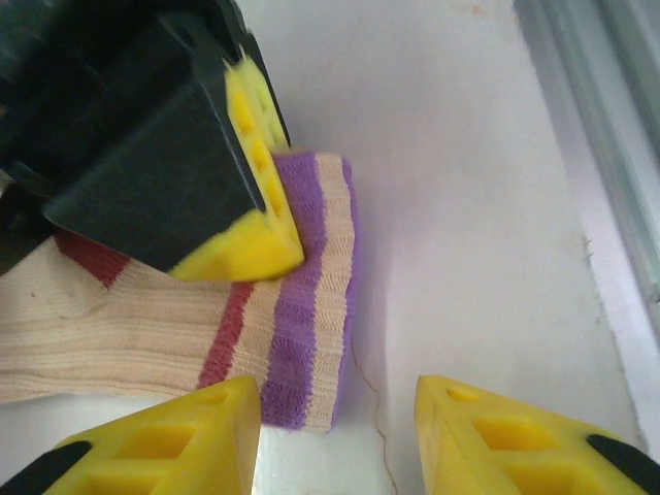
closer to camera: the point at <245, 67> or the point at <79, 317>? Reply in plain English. The point at <245, 67> is nearer.
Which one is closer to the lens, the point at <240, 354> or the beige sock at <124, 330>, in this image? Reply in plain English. Going with the point at <240, 354>.
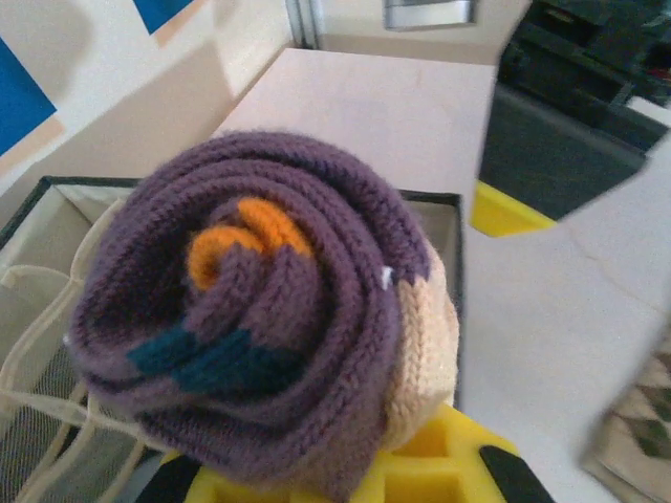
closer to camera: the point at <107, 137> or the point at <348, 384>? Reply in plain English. The point at <348, 384> is nearer.
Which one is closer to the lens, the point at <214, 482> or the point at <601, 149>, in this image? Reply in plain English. Going with the point at <214, 482>.
